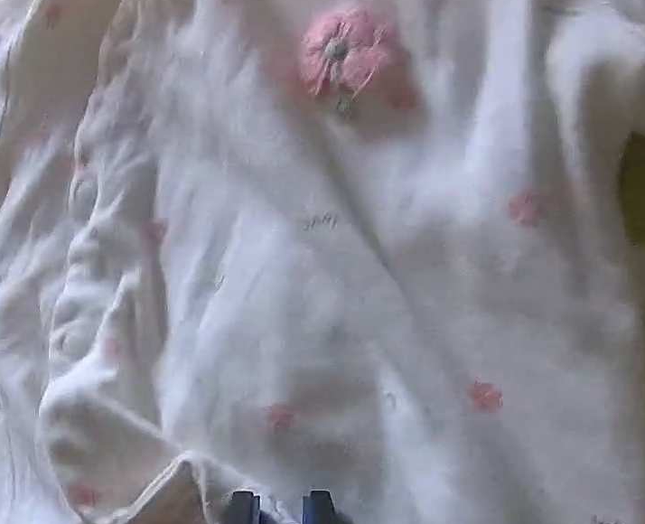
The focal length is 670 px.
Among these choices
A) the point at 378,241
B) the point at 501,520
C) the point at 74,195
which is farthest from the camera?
the point at 74,195

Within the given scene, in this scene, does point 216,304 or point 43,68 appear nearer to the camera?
point 216,304

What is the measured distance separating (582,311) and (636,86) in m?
0.052

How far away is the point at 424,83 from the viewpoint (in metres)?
0.165

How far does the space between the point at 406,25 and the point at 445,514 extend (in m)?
0.121

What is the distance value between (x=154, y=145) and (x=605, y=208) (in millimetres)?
136

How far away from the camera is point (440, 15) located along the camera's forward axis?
0.167m

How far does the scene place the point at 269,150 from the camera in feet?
0.564

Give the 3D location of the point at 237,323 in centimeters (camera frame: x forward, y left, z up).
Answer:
(18.0, 2.3, -1.6)

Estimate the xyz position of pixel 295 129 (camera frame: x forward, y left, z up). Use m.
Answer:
(0.168, 0.006, 0.033)

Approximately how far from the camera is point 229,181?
18.9 cm

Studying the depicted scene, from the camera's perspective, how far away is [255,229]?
0.181m

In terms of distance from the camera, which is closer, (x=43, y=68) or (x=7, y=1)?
(x=43, y=68)

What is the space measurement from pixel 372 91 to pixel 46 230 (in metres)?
0.128

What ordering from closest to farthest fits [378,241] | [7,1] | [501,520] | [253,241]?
1. [501,520]
2. [378,241]
3. [253,241]
4. [7,1]

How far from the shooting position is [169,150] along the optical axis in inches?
8.04

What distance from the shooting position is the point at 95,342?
7.87 inches

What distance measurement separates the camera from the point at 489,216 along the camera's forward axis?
5.72 inches

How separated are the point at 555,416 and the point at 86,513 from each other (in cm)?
13.7

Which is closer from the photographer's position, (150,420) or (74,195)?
(150,420)

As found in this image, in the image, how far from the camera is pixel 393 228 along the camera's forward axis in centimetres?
15.3

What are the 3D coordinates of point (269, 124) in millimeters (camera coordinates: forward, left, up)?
(171, 13, 35)

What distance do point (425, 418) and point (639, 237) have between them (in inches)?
2.57
